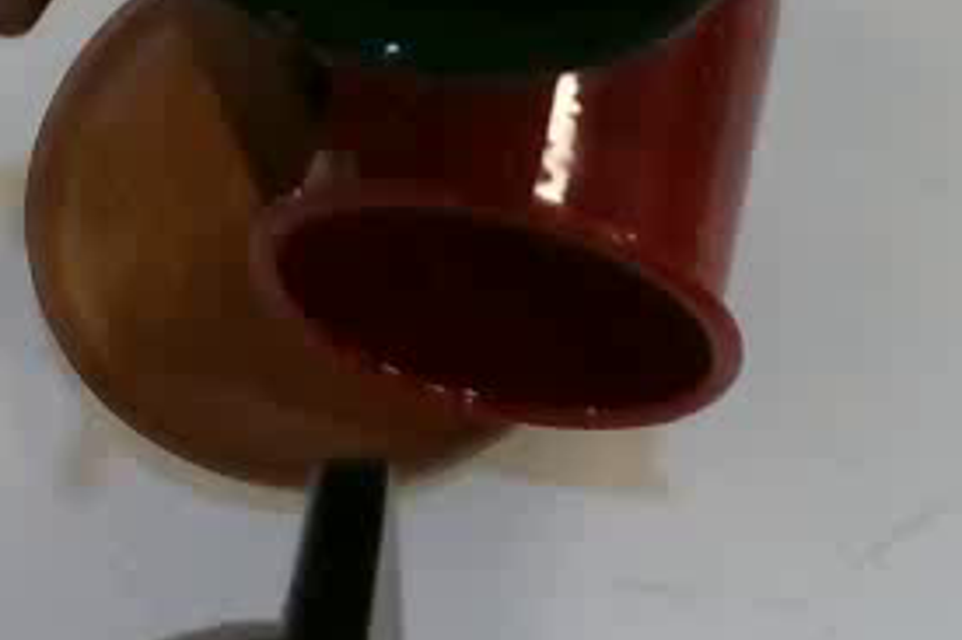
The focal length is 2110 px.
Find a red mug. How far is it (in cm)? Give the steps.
Location: (428, 246)
Edge pixels: (322, 148), (743, 193)
Apparent size = sqrt((743 - 322)^2 + (193 - 148)^2) = 423 px
Real size: about 8.5 cm
Depth = focal length * real size / apparent size = 2110 * 8.5 / 423 = 42.4 cm
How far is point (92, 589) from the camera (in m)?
0.489
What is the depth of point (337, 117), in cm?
41.1
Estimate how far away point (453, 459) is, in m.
0.491
